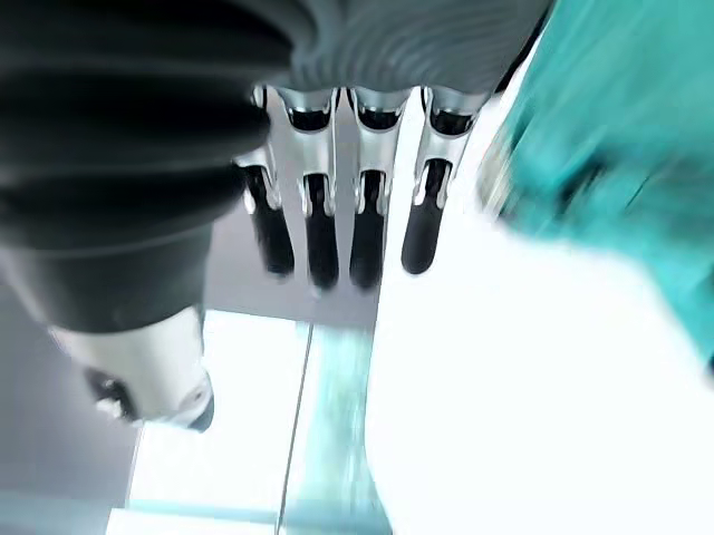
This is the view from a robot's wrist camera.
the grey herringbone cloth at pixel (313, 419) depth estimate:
not in this picture
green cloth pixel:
(625, 146)
